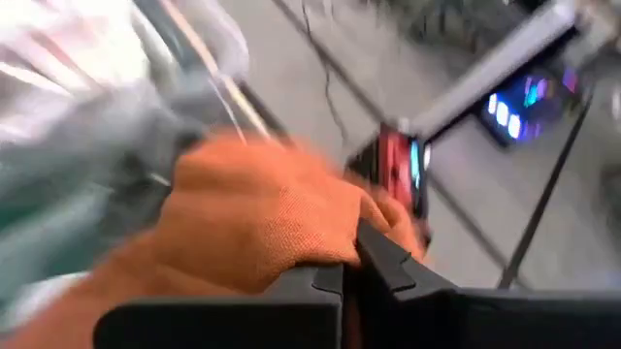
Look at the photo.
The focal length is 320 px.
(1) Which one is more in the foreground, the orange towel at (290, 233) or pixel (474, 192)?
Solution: I'd say the orange towel at (290, 233).
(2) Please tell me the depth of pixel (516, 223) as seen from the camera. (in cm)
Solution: It's 201.6 centimeters away.
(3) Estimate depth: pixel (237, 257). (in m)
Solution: Looks like 0.077 meters.
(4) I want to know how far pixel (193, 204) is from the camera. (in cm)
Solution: Roughly 9.2 centimeters from the viewpoint.
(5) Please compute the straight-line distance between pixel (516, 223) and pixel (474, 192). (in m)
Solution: Roughly 0.365 meters in a straight line.
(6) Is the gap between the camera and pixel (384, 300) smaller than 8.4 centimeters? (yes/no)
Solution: Yes.
